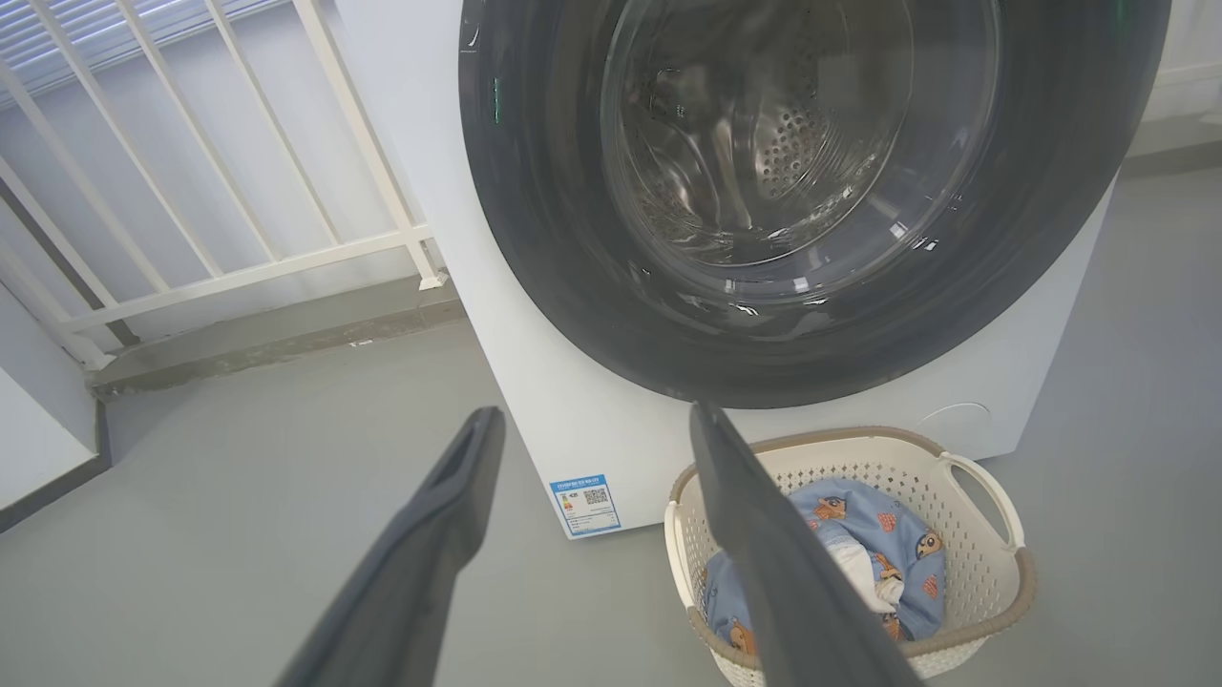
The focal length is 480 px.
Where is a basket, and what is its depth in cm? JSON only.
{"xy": [983, 583], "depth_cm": 39.1}
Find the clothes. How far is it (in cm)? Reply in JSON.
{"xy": [859, 519], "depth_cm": 46.5}
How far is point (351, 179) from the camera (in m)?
1.030
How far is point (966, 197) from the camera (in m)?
0.361
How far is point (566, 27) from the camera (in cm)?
29.5
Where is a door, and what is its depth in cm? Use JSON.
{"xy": [535, 239], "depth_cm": 35.0}
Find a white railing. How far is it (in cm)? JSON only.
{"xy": [250, 275], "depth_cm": 111.0}
